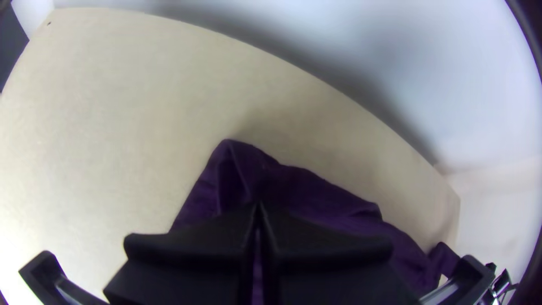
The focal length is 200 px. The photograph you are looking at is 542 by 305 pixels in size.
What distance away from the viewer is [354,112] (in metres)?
0.201

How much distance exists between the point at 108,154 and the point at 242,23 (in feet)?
1.181

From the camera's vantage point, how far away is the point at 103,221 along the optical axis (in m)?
0.098

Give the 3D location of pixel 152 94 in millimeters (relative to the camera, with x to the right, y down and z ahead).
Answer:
(-79, -46, 126)

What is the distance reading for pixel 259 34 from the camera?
35.3 cm

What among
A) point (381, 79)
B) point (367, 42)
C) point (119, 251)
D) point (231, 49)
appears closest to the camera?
point (119, 251)

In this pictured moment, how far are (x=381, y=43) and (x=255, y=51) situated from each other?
0.290 meters

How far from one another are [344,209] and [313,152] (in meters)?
0.066

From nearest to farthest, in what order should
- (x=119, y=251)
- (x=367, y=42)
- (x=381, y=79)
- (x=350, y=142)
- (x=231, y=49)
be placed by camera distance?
(x=119, y=251) → (x=231, y=49) → (x=350, y=142) → (x=367, y=42) → (x=381, y=79)

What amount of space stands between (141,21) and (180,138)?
0.131 m

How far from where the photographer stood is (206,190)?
12.9 cm

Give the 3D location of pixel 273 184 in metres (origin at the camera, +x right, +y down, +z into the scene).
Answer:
(0.012, 0.021, 0.144)

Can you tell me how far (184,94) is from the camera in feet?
0.444

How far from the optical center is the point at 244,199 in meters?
0.134

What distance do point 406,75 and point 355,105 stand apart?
0.274m

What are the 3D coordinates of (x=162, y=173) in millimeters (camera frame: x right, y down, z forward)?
(-64, 12, 121)

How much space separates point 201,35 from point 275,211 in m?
0.161

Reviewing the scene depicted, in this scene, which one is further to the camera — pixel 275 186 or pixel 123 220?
pixel 275 186

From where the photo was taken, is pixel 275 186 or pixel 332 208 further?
pixel 332 208

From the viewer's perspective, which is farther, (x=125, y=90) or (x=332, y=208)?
(x=332, y=208)

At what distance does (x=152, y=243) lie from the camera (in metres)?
0.037

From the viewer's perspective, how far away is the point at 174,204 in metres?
0.120

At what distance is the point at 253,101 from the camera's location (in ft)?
0.508
